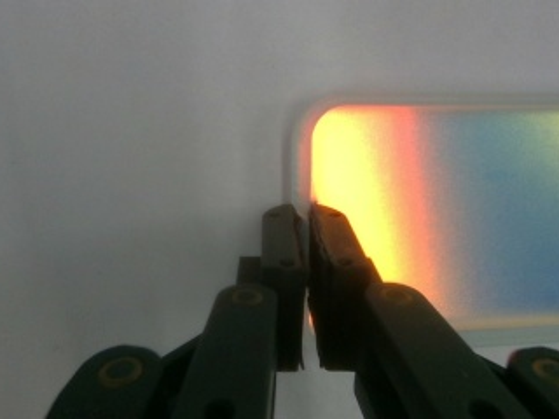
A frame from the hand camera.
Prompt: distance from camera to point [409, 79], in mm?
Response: 94

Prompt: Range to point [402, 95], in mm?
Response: 94

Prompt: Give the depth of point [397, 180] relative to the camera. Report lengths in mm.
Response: 98

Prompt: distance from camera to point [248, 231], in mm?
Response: 115

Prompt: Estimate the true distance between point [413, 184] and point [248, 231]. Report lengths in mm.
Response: 48

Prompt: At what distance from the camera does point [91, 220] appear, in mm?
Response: 106

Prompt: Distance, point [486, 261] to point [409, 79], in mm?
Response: 55

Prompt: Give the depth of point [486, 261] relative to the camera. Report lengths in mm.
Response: 107

